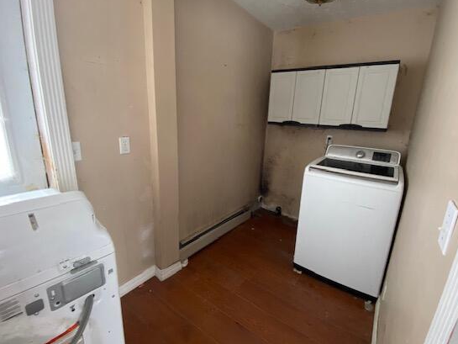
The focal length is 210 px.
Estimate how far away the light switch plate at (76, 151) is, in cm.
124.4
